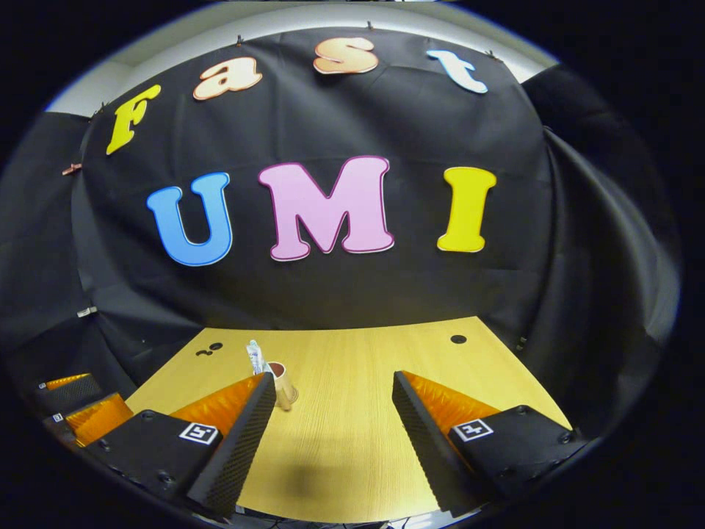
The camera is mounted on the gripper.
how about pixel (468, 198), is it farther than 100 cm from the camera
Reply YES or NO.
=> NO
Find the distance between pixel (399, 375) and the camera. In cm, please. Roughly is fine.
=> It's roughly 13 cm from the lens.
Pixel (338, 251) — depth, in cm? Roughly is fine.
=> I'd say 68 cm.
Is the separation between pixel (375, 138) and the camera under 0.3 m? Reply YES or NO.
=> NO
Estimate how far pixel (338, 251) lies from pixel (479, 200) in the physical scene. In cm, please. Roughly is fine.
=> Looks like 48 cm.
